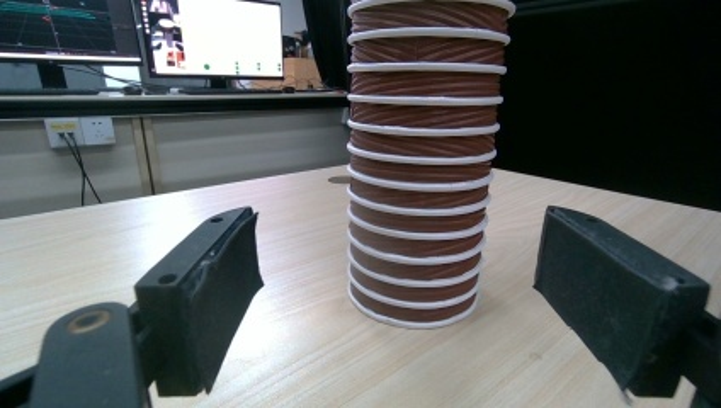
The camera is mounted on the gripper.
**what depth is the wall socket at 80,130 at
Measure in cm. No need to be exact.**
115 centimetres.

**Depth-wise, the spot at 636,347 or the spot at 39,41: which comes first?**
The spot at 636,347.

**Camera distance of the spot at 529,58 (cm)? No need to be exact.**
73 centimetres.

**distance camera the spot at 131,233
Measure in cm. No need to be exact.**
35 centimetres.

